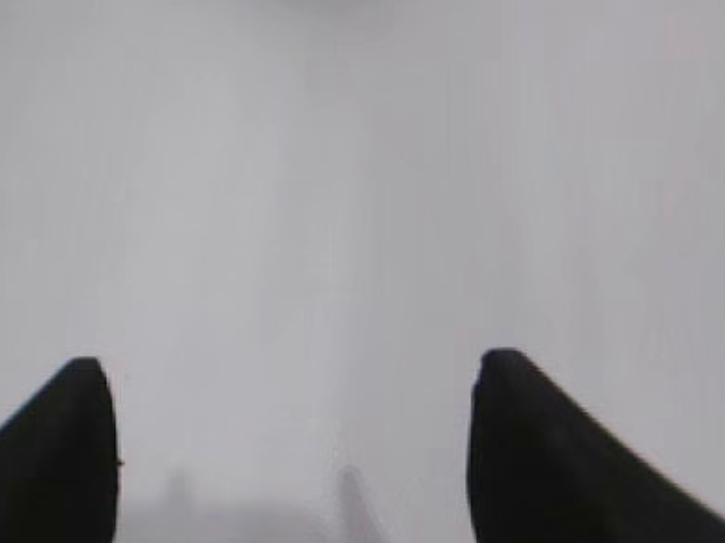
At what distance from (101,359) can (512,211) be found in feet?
0.552

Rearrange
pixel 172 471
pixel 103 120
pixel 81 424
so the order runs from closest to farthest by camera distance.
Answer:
pixel 81 424 < pixel 172 471 < pixel 103 120

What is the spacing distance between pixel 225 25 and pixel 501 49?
0.417ft

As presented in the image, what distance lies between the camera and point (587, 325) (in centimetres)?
34.1

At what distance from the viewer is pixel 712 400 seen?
32.9 cm

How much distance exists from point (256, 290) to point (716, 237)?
181 mm

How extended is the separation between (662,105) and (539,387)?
331 mm

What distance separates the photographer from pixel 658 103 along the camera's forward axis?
1.341 feet

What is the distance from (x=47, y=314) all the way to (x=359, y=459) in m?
0.121

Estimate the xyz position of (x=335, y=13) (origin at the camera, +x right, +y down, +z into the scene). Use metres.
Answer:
(-0.013, -0.121, 0.425)

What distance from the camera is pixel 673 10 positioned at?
1.461ft

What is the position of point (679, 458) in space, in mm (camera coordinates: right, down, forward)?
(104, 62, 315)

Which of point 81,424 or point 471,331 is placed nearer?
point 81,424

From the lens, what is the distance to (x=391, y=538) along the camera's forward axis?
0.289 m

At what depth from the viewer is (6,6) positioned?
40.9 cm

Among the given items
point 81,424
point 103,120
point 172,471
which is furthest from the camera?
point 103,120

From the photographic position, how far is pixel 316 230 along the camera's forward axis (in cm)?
35.4

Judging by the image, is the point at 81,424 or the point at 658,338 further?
the point at 658,338

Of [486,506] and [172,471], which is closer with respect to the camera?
[486,506]

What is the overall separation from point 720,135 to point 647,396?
137mm

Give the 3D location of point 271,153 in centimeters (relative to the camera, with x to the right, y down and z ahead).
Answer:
(-3.7, -4.8, 37.4)

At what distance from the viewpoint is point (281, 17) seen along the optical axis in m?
0.420

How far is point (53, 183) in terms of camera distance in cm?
35.5
